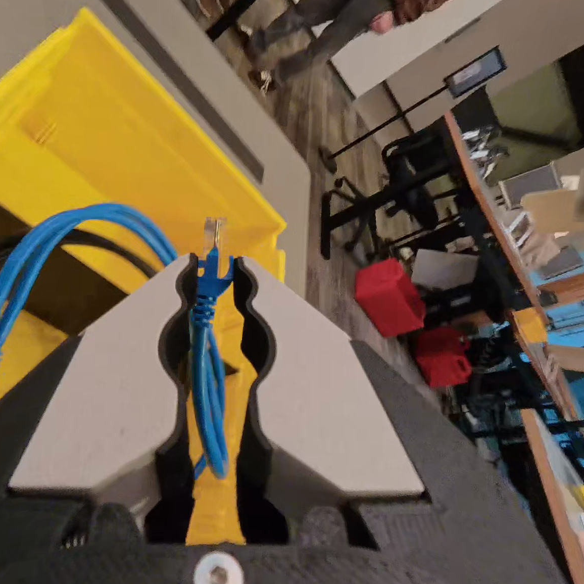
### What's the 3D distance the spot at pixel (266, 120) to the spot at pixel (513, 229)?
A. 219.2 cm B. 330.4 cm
A

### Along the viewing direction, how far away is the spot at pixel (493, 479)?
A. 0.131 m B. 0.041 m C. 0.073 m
C

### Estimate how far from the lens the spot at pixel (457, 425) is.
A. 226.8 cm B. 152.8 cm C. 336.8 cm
C

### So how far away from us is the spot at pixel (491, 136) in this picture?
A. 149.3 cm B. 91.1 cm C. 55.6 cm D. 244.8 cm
D

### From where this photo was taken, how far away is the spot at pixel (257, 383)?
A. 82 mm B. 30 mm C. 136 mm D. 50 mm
A

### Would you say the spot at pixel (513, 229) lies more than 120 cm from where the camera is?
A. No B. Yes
B

